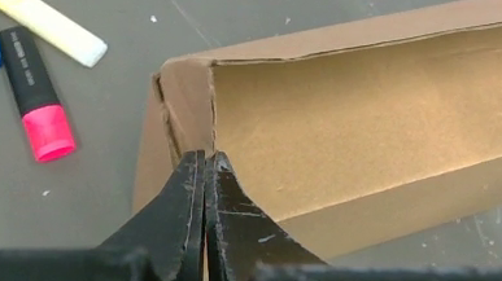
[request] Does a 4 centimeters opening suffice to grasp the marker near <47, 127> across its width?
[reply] Yes
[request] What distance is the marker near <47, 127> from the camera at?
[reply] Roughly 0.331 meters
